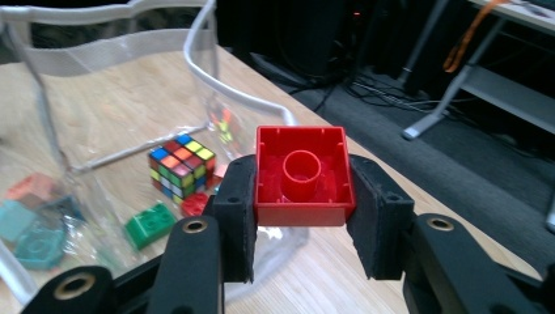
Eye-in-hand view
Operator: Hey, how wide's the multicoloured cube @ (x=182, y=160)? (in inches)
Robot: 3.3 in.
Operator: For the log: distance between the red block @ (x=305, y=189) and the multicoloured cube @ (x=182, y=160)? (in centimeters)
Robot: 26.5 cm.
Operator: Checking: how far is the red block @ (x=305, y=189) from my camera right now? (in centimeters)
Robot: 9.0 cm.
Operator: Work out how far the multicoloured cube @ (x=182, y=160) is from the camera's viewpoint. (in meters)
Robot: 0.328 m.
